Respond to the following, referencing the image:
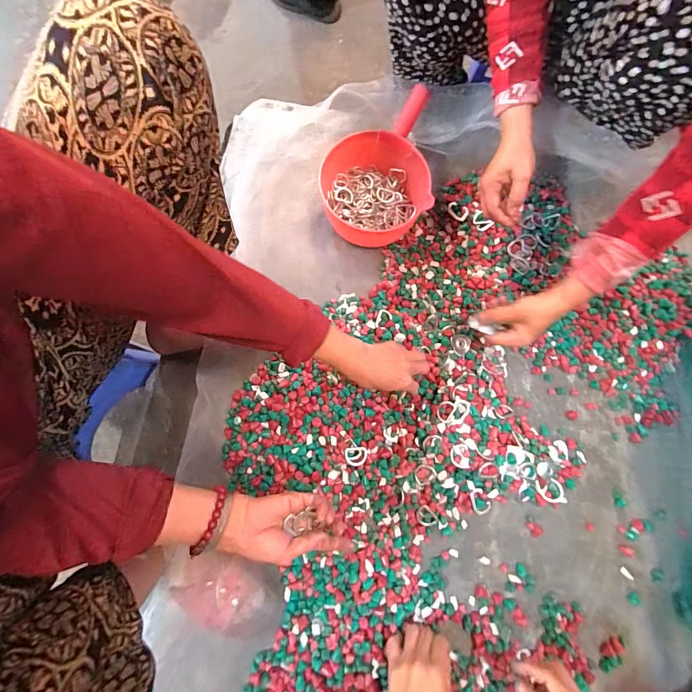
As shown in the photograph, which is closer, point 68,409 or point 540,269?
point 68,409

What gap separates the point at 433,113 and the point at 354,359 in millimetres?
557

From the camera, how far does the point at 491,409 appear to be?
568 mm

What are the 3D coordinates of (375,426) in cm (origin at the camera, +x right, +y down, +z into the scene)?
(4.9, 12.5, 57.0)

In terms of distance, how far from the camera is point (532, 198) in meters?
0.637

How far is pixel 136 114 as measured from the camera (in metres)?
0.273

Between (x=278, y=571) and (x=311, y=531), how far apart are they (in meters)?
0.143

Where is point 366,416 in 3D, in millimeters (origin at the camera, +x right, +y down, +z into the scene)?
(34, 110, 573)

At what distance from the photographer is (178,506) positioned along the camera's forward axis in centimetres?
38.0

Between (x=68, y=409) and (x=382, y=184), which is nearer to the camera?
(x=68, y=409)

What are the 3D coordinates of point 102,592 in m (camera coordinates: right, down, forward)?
(-0.213, 0.214, 0.328)

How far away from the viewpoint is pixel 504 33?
1.426 ft

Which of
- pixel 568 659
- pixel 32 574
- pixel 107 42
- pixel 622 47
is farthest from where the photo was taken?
pixel 568 659

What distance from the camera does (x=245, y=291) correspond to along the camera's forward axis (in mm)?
315

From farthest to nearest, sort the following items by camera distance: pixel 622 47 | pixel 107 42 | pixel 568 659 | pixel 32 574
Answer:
1. pixel 568 659
2. pixel 622 47
3. pixel 32 574
4. pixel 107 42

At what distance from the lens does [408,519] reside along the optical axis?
54.7cm

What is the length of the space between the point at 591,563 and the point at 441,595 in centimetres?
23.2

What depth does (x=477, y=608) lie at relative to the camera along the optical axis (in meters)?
0.527

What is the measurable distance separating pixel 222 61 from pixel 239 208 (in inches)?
24.90

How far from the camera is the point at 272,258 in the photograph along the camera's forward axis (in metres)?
0.610

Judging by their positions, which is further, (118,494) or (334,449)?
(334,449)

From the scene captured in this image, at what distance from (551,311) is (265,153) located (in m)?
0.590

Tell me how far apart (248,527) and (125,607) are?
0.121 meters
